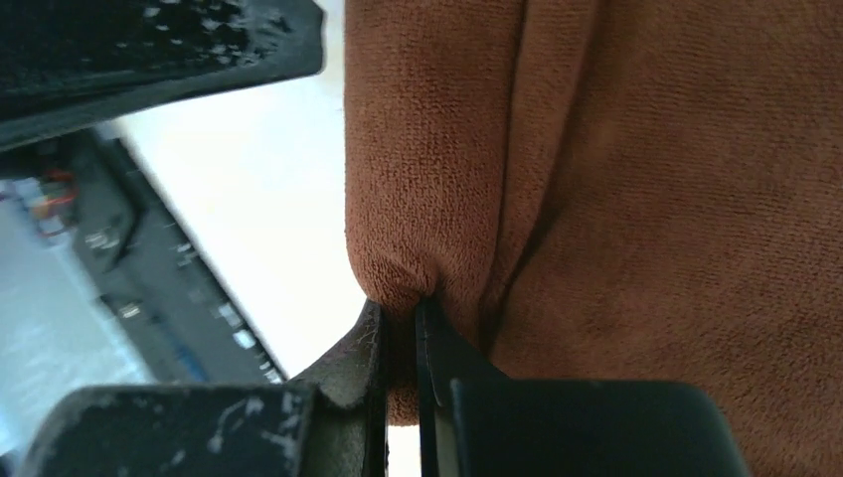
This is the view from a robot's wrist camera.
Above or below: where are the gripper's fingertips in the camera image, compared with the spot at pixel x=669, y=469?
above
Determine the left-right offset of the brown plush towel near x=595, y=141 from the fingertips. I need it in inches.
right by 2.1 inches
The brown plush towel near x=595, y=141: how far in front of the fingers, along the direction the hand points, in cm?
1.9 centimetres
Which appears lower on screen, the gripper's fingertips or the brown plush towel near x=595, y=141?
the gripper's fingertips
